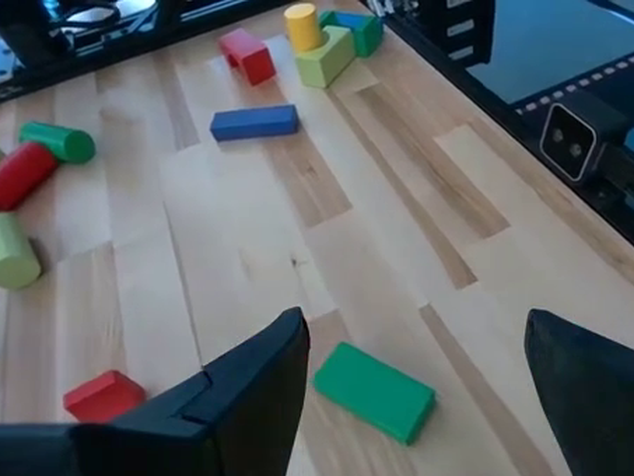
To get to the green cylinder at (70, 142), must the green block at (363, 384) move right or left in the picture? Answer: left
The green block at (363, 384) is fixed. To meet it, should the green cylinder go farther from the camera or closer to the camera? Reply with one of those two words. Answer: closer
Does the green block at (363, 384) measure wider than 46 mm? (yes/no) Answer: no
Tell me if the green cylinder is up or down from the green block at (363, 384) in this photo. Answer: up
